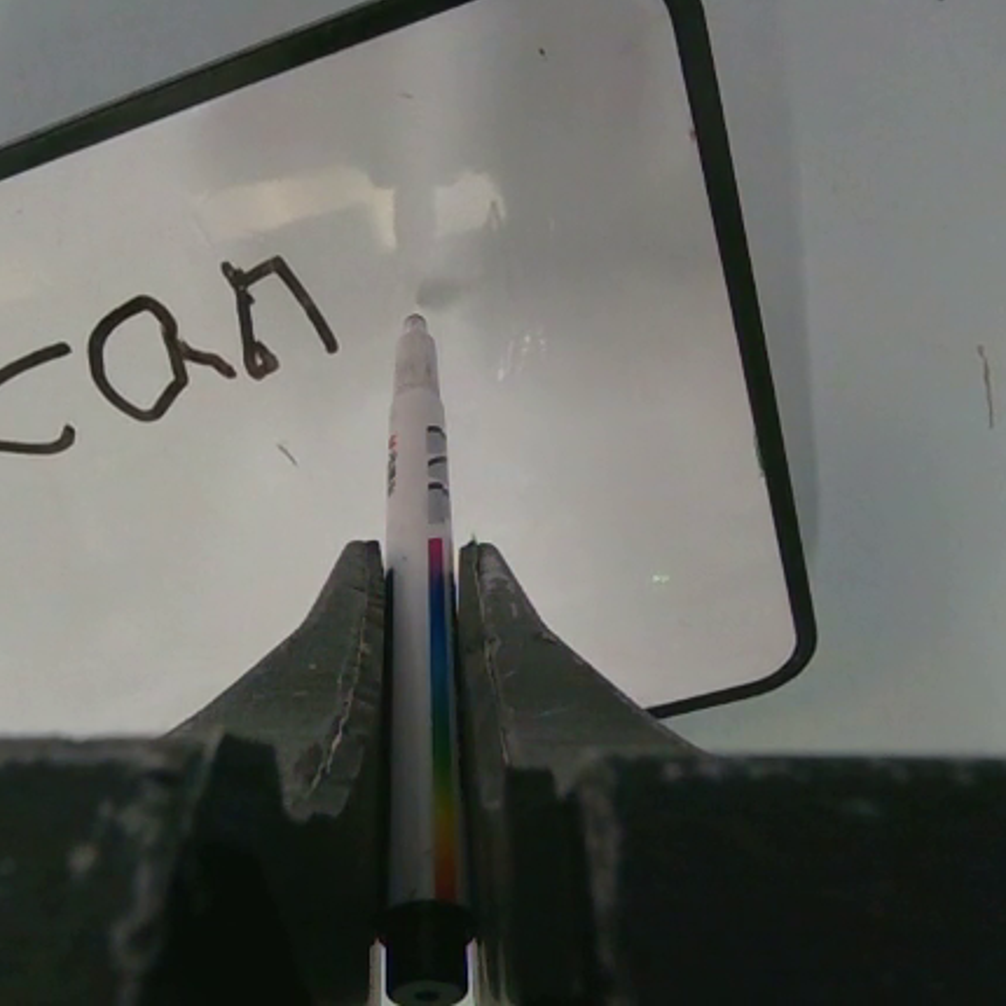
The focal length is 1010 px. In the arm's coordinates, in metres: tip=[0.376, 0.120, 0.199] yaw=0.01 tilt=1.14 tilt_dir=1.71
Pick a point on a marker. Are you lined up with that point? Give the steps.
Marker: pixel (412, 445)
Where the gripper would land if it went straight down: (430, 563)
Gap right in the image: about -0.004 m
Gap up in the image: about 0.020 m
Image right, in the arm's axes = (cos(yaw), sin(yaw)) = (cos(0.01), sin(0.01)) = (1.000, 0.010)
Image up, in the arm's axes = (-sin(yaw), cos(yaw)) = (-0.010, 1.000)
Move = gap right * image right + gap up * image up = -0.004 * (1.000, 0.010) + 0.020 * (-0.010, 1.000) = (-0.004, 0.020) m
Target = tip + move = (0.376, 0.120) + (-0.004, 0.020) = (0.372, 0.140) m
Length of the move = sqrt((-0.004)^2 + 0.020^2) = 0.02040 m
Lined up (within 0.02 m)? 0.02040 >= 0.02, so no
